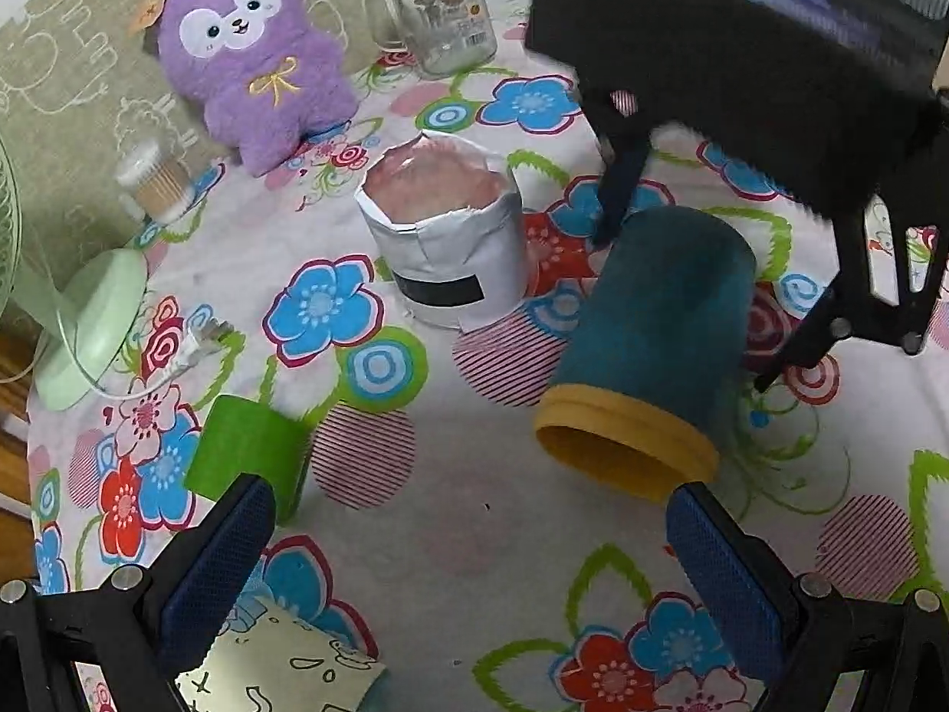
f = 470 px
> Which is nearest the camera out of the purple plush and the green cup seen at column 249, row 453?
The green cup, it seems.
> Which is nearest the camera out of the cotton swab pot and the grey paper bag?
The grey paper bag, it seems.
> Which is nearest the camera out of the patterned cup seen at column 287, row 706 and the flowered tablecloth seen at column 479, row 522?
The patterned cup, it seems.
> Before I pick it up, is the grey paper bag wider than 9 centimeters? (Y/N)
N
